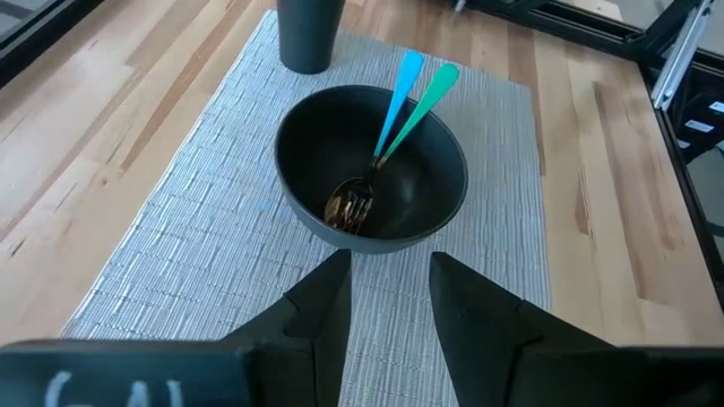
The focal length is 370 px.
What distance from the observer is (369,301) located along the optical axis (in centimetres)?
30.6

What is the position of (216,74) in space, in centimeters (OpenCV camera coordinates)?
(-16.3, -14.6, 40.0)

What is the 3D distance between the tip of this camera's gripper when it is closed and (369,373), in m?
0.20

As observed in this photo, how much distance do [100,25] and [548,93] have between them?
1.847 feet

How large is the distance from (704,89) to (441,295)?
78.1 cm

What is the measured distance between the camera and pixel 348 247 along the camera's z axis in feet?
0.88

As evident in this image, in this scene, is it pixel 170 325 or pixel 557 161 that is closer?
pixel 170 325

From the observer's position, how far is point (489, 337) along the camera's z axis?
68mm

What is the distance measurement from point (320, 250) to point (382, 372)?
11.1 centimetres

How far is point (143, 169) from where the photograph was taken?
325mm

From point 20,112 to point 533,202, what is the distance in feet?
1.66

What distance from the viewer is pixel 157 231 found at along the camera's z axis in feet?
0.98

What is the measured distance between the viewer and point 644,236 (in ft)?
1.33

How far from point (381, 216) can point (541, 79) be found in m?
0.36

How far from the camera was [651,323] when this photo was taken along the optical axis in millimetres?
351

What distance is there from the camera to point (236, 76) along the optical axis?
1.326 ft

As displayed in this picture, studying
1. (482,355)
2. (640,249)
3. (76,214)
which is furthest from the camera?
(640,249)

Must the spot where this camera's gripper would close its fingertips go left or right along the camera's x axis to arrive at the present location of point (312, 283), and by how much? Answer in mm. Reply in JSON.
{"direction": "left", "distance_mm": 22}

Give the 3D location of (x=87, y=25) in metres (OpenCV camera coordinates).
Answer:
(-0.305, -0.200, 0.398)

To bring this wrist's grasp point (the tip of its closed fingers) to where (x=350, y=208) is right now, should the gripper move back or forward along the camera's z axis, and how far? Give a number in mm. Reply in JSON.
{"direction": "forward", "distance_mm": 210}

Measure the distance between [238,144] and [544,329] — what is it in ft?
1.13

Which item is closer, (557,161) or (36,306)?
(36,306)

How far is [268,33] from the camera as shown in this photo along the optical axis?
1.485 feet

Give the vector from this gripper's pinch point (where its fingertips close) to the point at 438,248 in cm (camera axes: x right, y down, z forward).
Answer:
(5.9, 2.0, 23.5)

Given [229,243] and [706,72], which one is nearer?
[229,243]

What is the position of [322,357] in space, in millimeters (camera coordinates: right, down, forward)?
(-7, 26, 64)

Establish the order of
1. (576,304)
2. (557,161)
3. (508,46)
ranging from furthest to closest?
1. (508,46)
2. (557,161)
3. (576,304)
